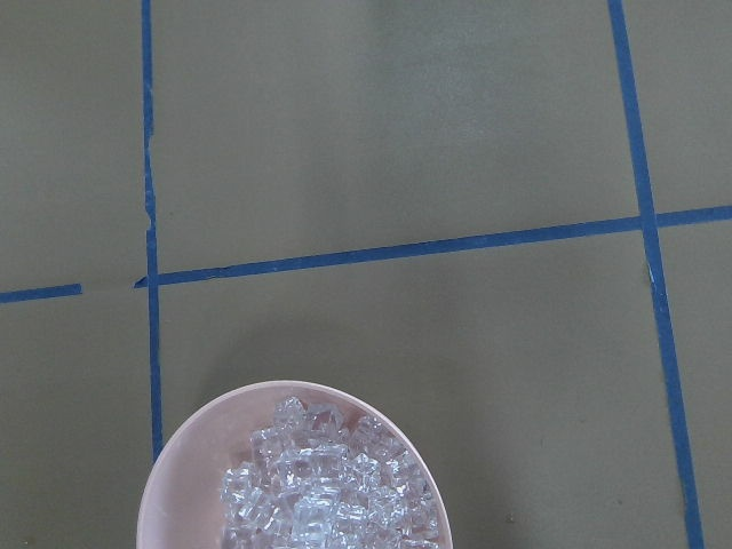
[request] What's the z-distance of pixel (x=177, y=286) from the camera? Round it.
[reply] 46 cm.
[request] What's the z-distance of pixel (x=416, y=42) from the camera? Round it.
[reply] 44 cm.
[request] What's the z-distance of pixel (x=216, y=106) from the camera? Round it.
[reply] 47 cm.
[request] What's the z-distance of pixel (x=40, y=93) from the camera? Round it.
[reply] 52 cm.
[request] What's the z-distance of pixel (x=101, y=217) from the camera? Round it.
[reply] 49 cm.
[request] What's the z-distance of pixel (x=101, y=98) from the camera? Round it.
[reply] 50 cm.
